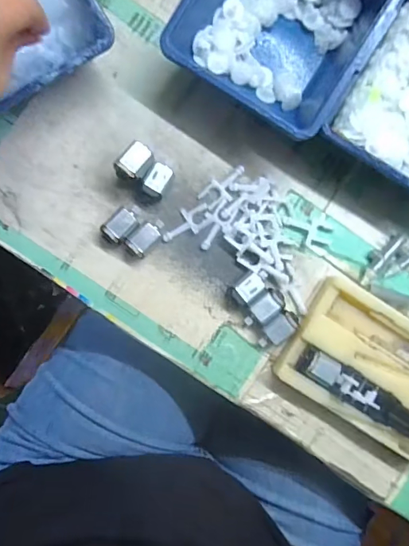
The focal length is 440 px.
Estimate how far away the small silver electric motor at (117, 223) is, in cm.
32.7
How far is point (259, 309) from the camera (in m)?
0.33
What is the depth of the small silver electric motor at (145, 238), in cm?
32.8
